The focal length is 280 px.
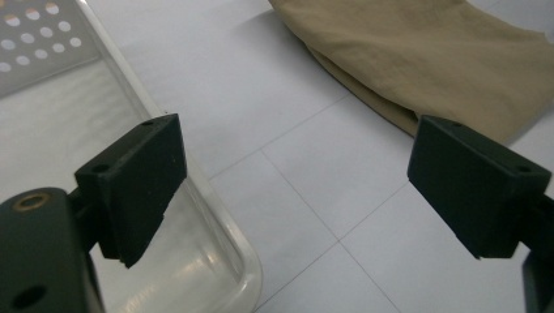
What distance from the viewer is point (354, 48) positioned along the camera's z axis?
0.243m

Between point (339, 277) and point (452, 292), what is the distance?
0.232 feet

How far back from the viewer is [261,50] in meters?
0.291

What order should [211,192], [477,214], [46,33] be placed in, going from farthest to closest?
1. [46,33]
2. [211,192]
3. [477,214]

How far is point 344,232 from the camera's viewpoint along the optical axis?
0.192 meters

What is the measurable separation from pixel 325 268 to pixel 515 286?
4.72 inches

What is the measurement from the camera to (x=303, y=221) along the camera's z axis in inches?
7.68

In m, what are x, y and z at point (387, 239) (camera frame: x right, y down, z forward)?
(0.075, 0.056, 0.190)

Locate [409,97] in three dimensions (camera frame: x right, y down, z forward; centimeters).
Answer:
(10.9, -4.8, 22.9)

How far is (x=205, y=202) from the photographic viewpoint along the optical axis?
117 millimetres

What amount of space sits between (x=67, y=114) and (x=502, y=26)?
39.0 cm

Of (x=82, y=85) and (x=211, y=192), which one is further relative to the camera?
(x=82, y=85)

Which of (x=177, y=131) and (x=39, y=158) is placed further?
(x=39, y=158)

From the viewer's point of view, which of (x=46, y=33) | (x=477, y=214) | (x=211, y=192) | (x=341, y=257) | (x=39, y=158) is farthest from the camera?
(x=46, y=33)

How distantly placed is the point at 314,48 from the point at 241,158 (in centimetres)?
13.1

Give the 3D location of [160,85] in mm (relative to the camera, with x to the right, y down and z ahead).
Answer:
(-107, -65, 260)

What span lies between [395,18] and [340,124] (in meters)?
0.110

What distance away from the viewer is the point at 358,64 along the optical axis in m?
0.242

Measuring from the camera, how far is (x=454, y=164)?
0.080 meters

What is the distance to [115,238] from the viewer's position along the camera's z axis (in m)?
0.068

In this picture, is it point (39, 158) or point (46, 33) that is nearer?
point (39, 158)

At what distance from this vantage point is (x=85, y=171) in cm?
6.5

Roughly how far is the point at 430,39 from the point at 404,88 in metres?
0.064
